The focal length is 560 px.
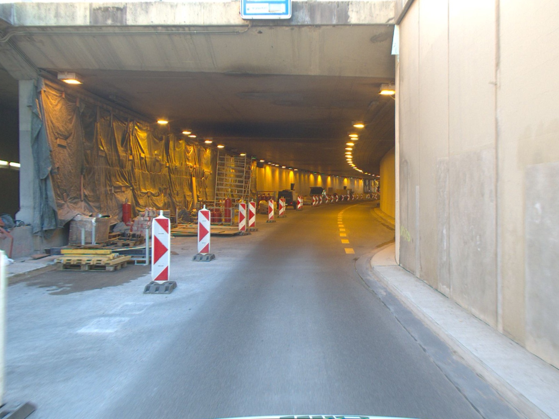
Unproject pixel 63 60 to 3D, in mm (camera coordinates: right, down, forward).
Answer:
(-5263, -3453, 13854)

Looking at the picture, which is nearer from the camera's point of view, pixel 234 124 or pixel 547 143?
pixel 547 143

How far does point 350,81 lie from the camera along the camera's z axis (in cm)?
1507

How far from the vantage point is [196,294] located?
9289 mm

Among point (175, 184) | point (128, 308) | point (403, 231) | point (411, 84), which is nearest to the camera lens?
point (128, 308)

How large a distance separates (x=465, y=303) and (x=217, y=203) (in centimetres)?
2660

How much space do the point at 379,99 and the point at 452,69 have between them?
958 centimetres

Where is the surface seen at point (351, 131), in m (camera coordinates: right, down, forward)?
(3.47, -3.56, 26.96)

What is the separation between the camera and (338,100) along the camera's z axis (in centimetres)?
1812

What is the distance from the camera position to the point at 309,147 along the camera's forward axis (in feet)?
124

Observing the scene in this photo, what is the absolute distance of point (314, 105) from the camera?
19229 mm

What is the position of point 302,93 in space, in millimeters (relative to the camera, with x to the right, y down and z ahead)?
(689, -3335, 16993)

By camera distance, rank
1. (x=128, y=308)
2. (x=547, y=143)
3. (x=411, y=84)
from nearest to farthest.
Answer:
(x=547, y=143)
(x=128, y=308)
(x=411, y=84)

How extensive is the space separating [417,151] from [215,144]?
27.6 m

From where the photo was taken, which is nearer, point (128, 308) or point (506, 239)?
point (506, 239)

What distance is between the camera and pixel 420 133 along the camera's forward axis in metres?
10.2

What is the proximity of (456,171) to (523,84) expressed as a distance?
244cm

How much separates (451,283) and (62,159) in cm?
1156

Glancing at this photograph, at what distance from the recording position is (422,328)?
694cm

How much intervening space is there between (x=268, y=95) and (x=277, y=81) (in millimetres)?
2264

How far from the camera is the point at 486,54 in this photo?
666 centimetres

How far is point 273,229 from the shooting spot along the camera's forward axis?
25077mm

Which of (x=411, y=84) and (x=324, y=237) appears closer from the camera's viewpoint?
(x=411, y=84)
